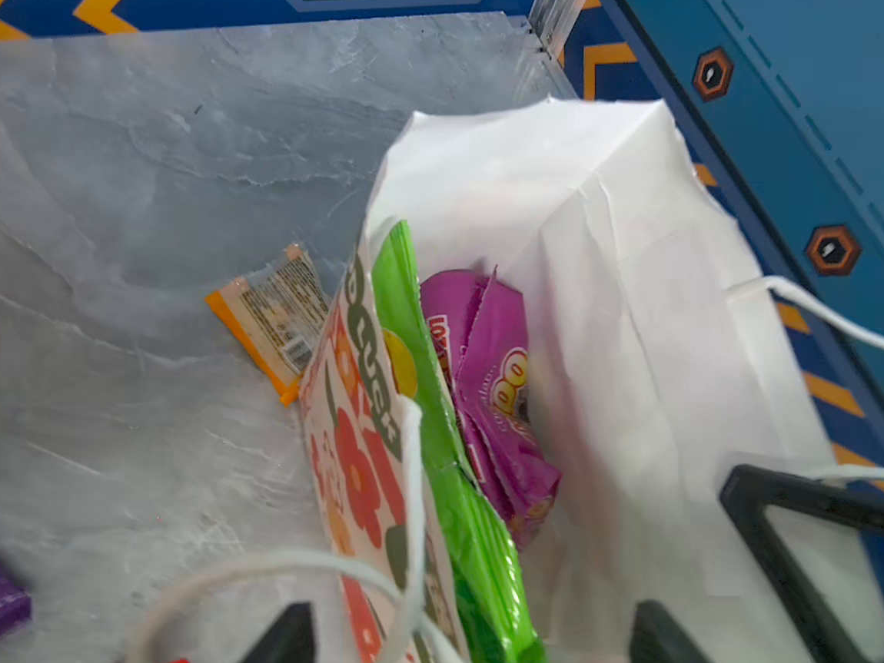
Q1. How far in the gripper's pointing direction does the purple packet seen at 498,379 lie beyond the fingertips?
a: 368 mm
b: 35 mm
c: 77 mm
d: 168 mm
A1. d

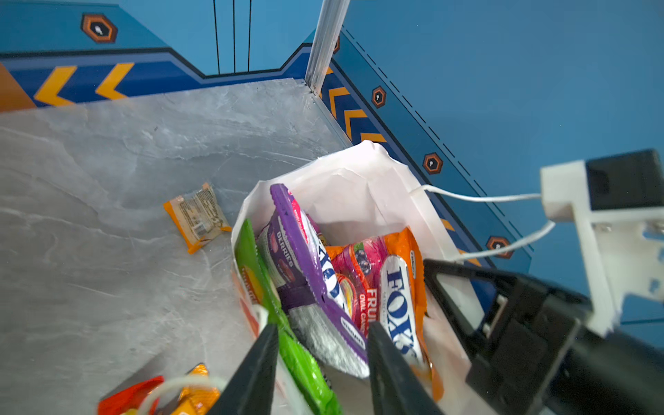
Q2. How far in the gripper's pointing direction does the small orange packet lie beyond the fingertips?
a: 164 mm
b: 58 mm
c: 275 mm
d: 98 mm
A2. c

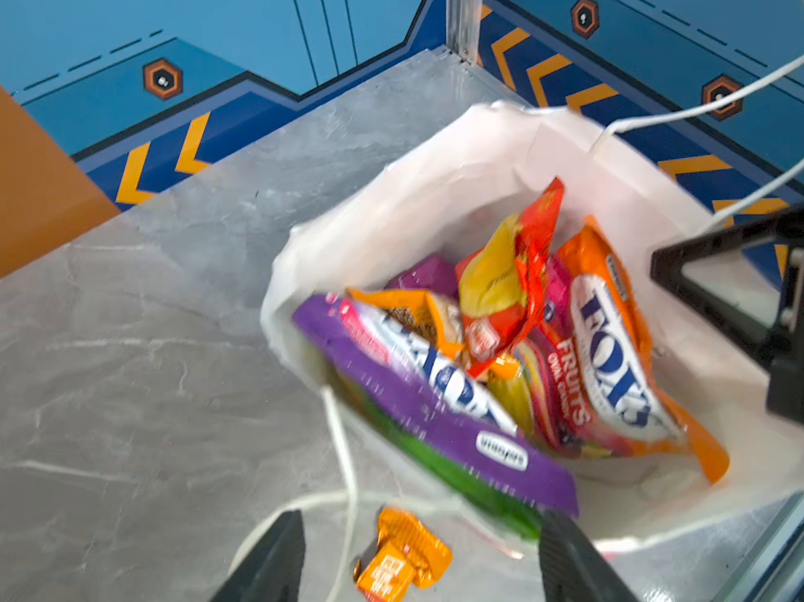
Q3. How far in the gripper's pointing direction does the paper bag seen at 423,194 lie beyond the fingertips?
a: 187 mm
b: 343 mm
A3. a

